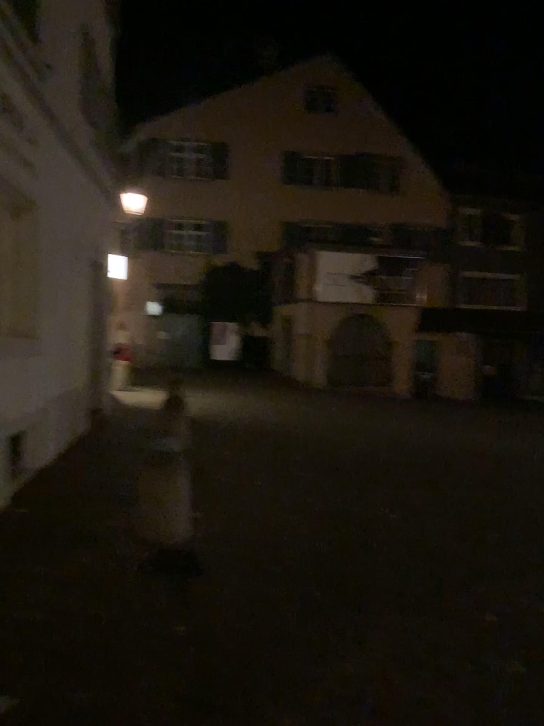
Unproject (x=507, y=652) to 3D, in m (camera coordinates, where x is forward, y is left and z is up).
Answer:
(3.21, -1.26, -1.58)

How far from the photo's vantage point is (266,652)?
2.98 meters

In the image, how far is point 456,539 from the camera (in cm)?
483

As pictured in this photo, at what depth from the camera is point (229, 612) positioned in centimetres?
335

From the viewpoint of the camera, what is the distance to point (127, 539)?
14.1 feet

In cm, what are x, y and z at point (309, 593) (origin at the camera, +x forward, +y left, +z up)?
(370, -23, -146)

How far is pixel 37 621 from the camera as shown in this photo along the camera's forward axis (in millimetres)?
3066

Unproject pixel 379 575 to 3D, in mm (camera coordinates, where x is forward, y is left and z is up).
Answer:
(4051, -731, -1480)

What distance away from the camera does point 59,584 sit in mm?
3510

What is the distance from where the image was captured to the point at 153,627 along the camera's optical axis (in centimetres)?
311

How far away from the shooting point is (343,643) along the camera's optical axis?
3.14 meters

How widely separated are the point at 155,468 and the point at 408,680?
225 cm

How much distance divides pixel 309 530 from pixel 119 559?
153 cm

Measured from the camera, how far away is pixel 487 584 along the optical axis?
13.3ft
